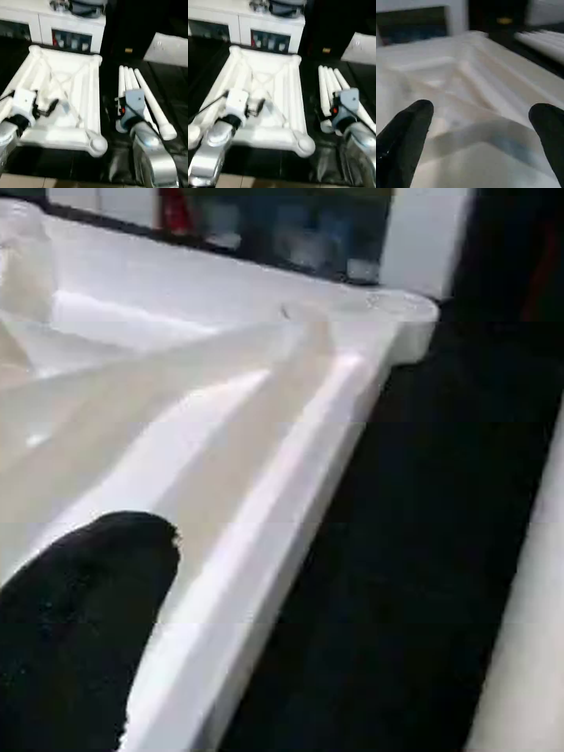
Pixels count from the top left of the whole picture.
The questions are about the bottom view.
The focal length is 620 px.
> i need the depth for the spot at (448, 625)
25.1 cm
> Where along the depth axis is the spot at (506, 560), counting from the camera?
28.5 cm
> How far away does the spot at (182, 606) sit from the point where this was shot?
22.6 cm
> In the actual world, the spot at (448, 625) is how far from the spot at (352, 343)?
21.0 cm
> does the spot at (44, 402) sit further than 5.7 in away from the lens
yes
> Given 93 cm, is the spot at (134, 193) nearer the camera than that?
yes
